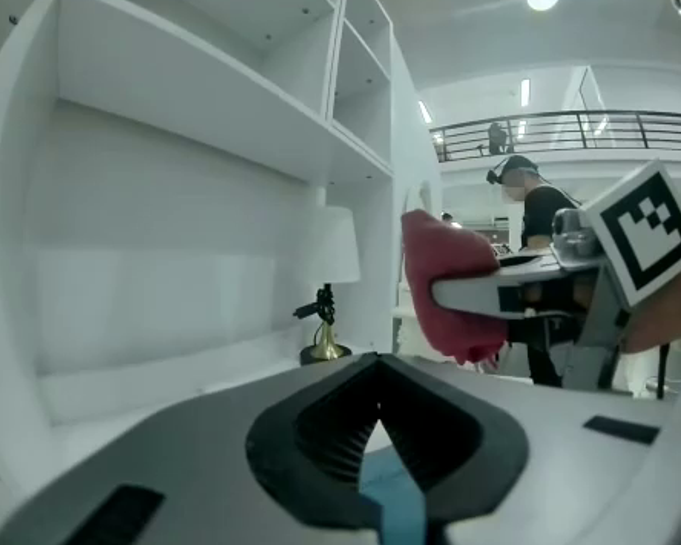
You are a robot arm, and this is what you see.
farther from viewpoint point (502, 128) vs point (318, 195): point (502, 128)
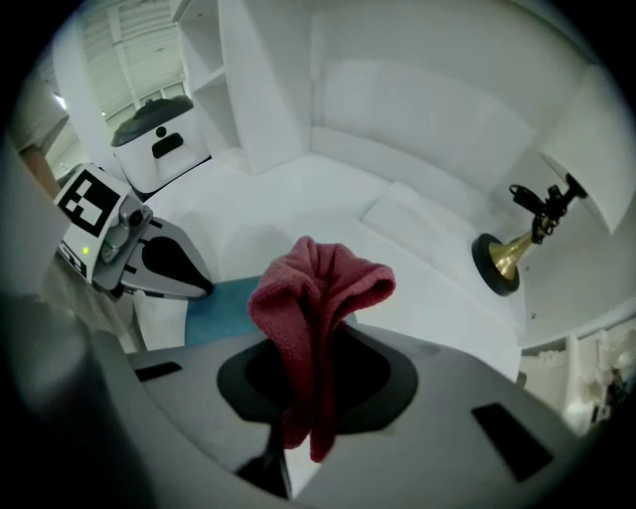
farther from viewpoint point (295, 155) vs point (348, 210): point (295, 155)
